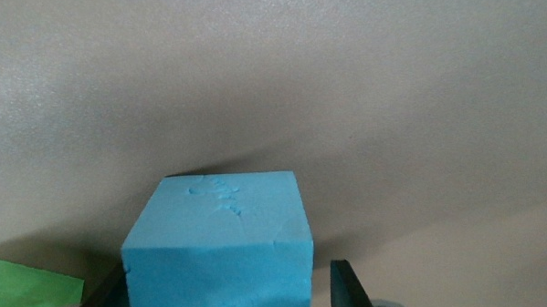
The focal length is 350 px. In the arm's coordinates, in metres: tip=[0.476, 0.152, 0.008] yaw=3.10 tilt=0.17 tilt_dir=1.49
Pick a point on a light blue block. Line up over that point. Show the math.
Light blue block: pixel (219, 279)
Going straight down, the gripper lands at: (233, 267)
Offset right in the image ~ -0.001 m
Offset up in the image ~ 0.029 m (as if seen from straight overhead; perspective puts the point's pixel below the landing spot)
Image right, in the arm's axes = (cos(yaw), sin(yaw)) = (cos(3.10), sin(3.10)) = (-0.999, 0.042)
Image up, in the arm's axes = (-sin(yaw), cos(yaw)) = (-0.042, -0.999)
Move = offset right * image right + offset up * image up = -0.001 * (-0.999, 0.042) + 0.029 * (-0.042, -0.999) = (0.000, -0.029) m
Goal = tip + move = (0.476, 0.152) + (0.000, -0.029) = (0.476, 0.123) m
Distance to move = sqrt(0.000**2 + (-0.029)**2) = 0.029 m
Lined up to begin with (within 0.02 m)? 0.029 >= 0.02, so no
